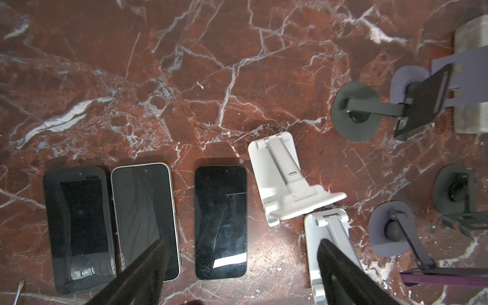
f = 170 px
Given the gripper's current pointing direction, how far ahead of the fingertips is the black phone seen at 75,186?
Still 104 mm.
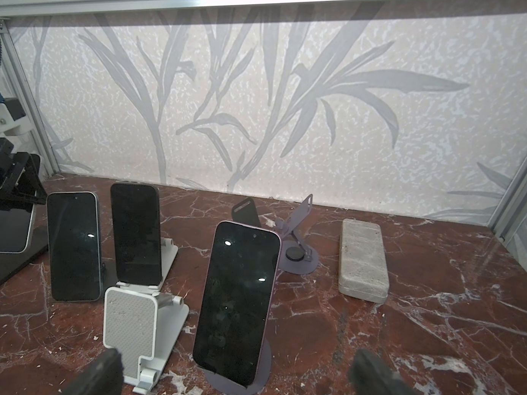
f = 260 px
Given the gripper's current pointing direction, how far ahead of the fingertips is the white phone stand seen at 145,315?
Still 138 mm.
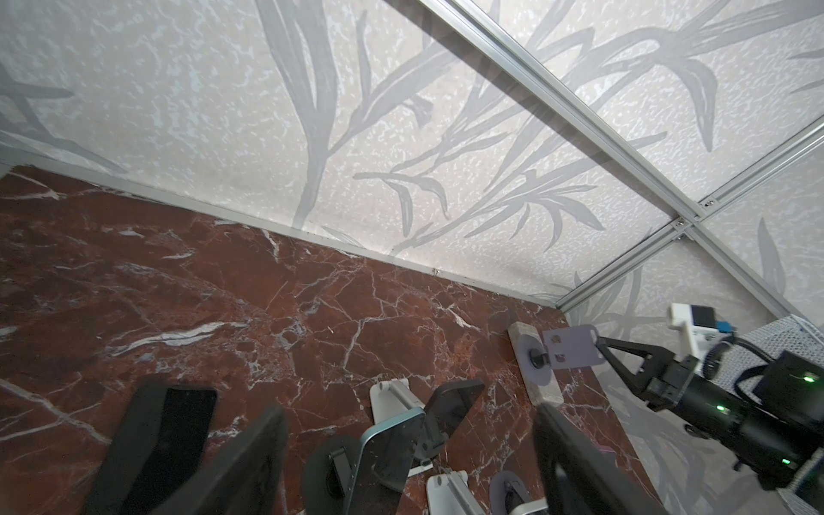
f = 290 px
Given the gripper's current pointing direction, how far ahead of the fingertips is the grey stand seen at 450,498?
Still 135 mm.
